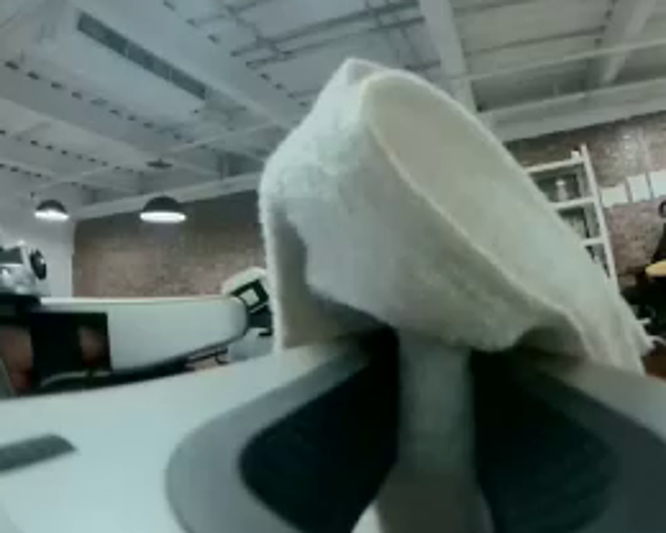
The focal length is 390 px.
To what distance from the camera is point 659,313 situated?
108.06 inches

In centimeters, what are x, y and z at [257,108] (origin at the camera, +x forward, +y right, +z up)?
(349.8, -76.0, 142.1)

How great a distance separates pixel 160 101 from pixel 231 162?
2168mm

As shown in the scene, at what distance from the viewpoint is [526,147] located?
4.001 m

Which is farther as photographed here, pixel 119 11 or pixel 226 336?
pixel 119 11

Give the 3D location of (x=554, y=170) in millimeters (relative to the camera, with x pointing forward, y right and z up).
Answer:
(3469, 2259, 895)

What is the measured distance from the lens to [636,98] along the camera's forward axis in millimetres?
3309

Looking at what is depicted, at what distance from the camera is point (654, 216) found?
3.380 meters

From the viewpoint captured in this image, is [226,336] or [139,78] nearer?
[226,336]

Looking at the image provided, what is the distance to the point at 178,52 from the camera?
2.511 metres

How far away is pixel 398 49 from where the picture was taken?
299.0 centimetres

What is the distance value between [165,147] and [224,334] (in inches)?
204.36

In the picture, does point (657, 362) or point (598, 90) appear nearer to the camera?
point (657, 362)

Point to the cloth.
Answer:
(403,254)

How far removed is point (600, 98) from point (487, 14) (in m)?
2.209

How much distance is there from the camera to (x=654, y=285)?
2.672 m

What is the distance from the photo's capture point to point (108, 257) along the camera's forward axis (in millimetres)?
6322

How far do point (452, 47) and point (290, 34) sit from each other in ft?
4.277
